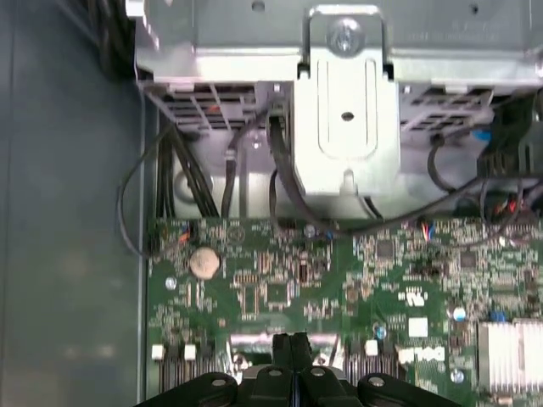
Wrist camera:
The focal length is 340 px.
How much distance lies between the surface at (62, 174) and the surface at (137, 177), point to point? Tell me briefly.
7.8 centimetres or so.

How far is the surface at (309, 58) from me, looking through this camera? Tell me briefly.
Estimated at 15.6 centimetres.

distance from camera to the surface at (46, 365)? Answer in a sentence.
That's 12.5 centimetres.

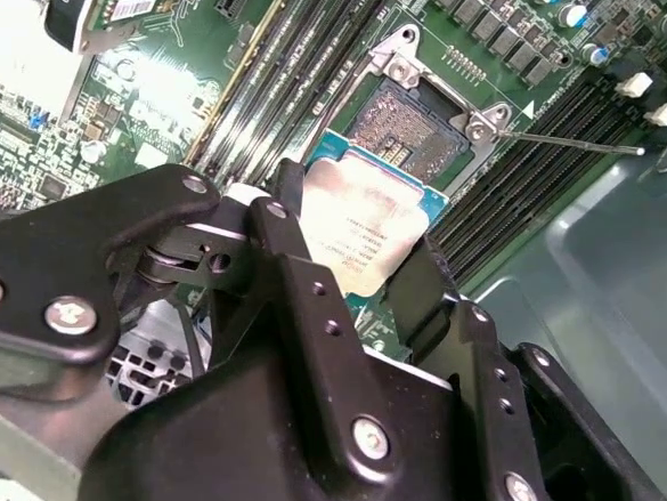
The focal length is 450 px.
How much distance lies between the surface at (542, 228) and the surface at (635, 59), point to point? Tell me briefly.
8.7 centimetres or so.

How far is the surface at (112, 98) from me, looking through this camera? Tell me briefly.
Estimated at 20.6 centimetres.

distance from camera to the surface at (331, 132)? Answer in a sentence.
That's 13.7 centimetres.

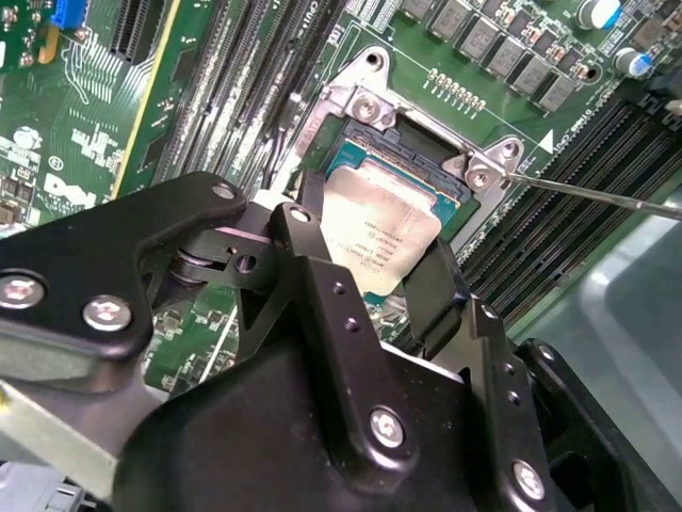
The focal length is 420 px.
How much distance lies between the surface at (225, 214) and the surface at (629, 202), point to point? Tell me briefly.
10.0 centimetres or so.

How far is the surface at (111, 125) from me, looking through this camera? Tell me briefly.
Estimated at 14.7 centimetres.

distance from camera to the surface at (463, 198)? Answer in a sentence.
That's 15.5 centimetres.

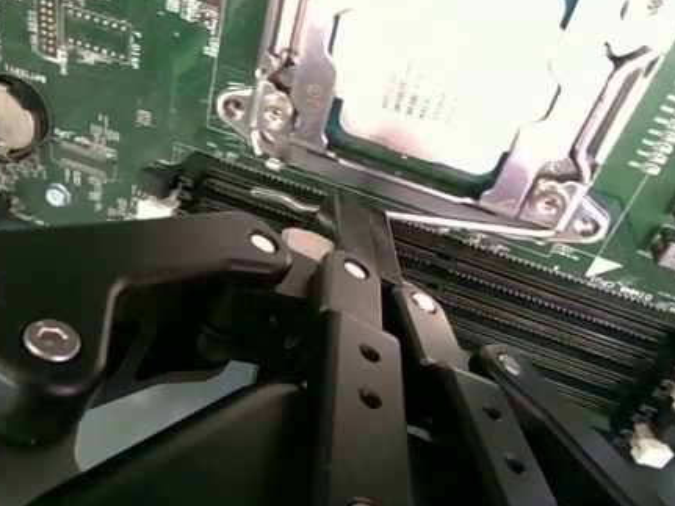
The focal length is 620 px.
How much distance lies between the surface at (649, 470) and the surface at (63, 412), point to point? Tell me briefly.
17.5 centimetres or so.

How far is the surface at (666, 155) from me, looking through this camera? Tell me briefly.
Estimated at 14.5 centimetres.

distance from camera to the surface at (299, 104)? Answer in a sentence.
That's 15.1 centimetres.

